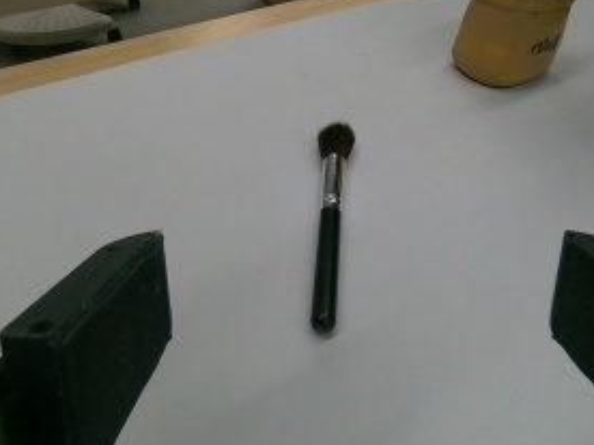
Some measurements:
The camera depth at the long brush near (326, 228) is 0.244 metres.
The estimated depth of the spot at (293, 276) from the camera is 0.235 metres.
The distance between the lens and the cup near (515, 29) is 0.334 metres.
In this image, the depth of the spot at (362, 437) is roughly 0.178 metres.
Looking at the spot at (354, 220) and the spot at (37, 1), the one further back is the spot at (37, 1).
When the spot at (302, 20) and the spot at (117, 22) are compared by distance to the camera, the closer is the spot at (302, 20).
The depth of the spot at (437, 183) is 0.284 metres.
